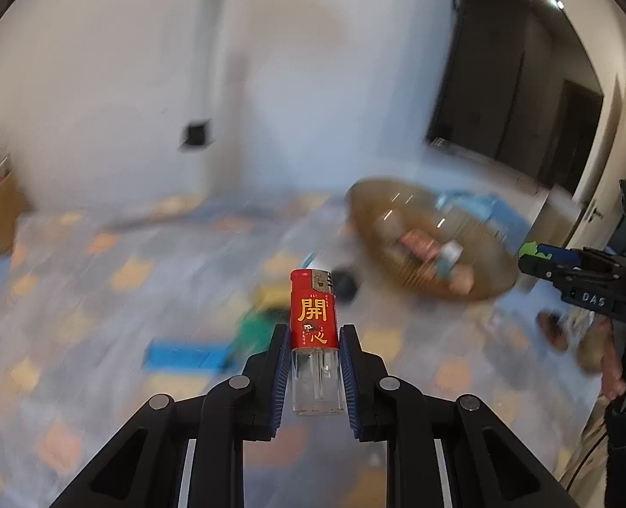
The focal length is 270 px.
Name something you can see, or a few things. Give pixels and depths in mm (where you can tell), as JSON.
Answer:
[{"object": "dark ball", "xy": [345, 283], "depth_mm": 272}, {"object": "lighter", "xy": [315, 343], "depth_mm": 120}, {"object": "worktop", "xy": [78, 304]}, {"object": "green toy", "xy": [256, 330], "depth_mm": 227}, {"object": "blue bar", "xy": [186, 356], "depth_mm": 195}, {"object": "bowl", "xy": [429, 244], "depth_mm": 384}]

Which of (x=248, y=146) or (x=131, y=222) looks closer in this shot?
(x=131, y=222)

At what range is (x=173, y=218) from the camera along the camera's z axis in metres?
0.309

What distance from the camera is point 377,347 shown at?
24.6cm

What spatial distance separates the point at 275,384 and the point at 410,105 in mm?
506

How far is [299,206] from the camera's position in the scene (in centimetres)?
39.7

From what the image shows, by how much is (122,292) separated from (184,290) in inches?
2.99

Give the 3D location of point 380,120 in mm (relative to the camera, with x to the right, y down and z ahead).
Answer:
(121, -240, 427)

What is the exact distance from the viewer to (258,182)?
1.416 ft

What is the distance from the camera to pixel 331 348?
12.0cm

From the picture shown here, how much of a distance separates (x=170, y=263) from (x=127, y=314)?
7.7 cm

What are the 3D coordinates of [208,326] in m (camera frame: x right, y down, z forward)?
(-0.099, 0.068, 0.232)

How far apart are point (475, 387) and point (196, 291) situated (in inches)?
12.23

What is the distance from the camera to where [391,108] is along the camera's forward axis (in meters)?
0.414

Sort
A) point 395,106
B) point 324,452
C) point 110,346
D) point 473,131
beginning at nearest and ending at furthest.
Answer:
point 324,452, point 110,346, point 473,131, point 395,106

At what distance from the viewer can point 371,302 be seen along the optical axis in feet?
0.965

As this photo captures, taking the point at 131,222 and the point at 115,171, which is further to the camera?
the point at 115,171

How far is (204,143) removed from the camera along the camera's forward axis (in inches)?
11.50
